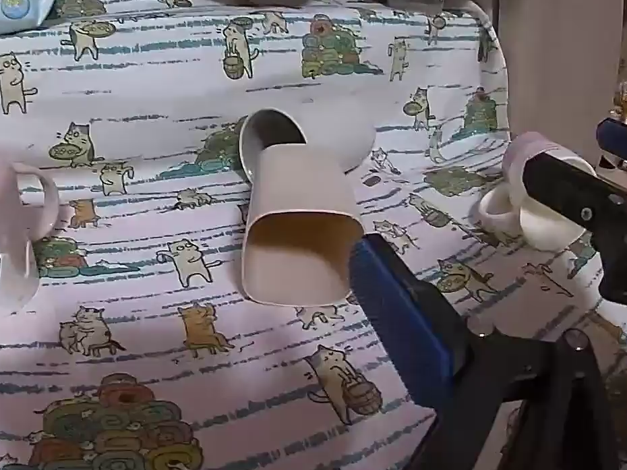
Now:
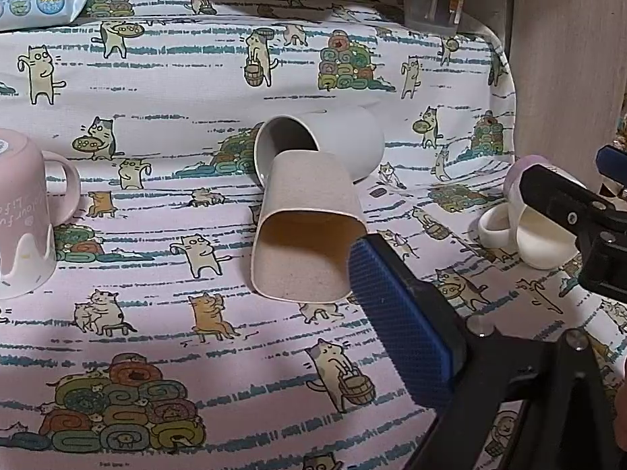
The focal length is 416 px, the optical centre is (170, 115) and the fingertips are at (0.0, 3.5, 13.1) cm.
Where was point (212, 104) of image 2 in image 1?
[192, 101]
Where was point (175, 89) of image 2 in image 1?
[152, 88]
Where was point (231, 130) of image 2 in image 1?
[214, 126]
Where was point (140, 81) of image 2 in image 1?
[114, 82]
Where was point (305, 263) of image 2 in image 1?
[300, 263]
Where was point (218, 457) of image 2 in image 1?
out of view
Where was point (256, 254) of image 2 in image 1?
[247, 257]
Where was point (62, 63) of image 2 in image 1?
[32, 69]
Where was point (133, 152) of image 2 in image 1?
[113, 157]
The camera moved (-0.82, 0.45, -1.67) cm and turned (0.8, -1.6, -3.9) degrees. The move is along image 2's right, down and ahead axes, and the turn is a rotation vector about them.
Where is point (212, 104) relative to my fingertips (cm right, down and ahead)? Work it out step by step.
Match in image 1: (192, 101)
Lens distortion: small
Without the rotation = (192, 101) rotated by (-0.8, 1.6, 3.9) degrees = (204, 109)
Disparity in x = 204 − 212 = -8 px, too small to triangulate
Depth by eye ≈ 37.3 cm
Right of the camera = (x − centre x) × depth / focal length = (212 − 170) × 37.3 / 416 = 3.8 cm
Down from the camera = (y − centre y) × depth / focal length = (104 − 115) × 37.3 / 416 = -1.0 cm
From the fingertips = (right, down, depth) − fingertips = (3.8, -1.0, 37.3) − (0.0, 3.5, 13.1) = (3.8, -4.5, 24.2) cm
Would the fingertips close on that exact spot? no
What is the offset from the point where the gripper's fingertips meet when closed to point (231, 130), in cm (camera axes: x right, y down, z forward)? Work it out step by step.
Match in image 1: (214, 126)
Lens distortion: small
Without the rotation = (214, 126) rotated by (-0.8, 1.6, 3.9) degrees = (225, 135)
Disparity in x = 225 − 231 = -6 px, too small to triangulate
Depth by eye ≈ 38.9 cm
Right of the camera = (x − centre x) × depth / focal length = (231 − 170) × 38.9 / 416 = 5.7 cm
Down from the camera = (y − centre y) × depth / focal length = (130 − 115) × 38.9 / 416 = 1.4 cm
From the fingertips = (right, down, depth) − fingertips = (5.7, 1.4, 38.9) − (0.0, 3.5, 13.1) = (5.7, -2.1, 25.8) cm
Would the fingertips close on that exact spot? no
